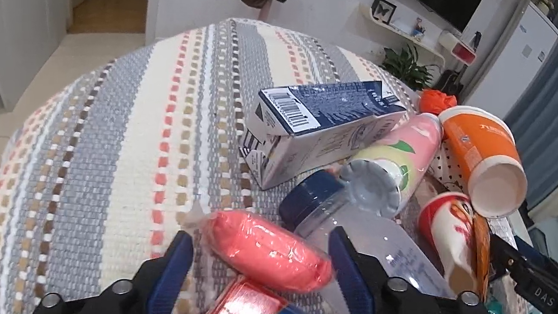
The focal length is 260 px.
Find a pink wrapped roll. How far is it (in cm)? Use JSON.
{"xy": [269, 249], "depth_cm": 10.4}
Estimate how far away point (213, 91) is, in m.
0.20
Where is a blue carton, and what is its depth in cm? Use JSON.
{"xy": [323, 129], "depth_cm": 13.6}
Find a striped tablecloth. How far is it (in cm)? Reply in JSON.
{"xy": [100, 150], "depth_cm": 14.0}
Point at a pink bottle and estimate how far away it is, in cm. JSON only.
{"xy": [395, 159], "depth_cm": 14.8}
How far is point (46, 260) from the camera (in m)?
0.09
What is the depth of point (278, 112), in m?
0.13
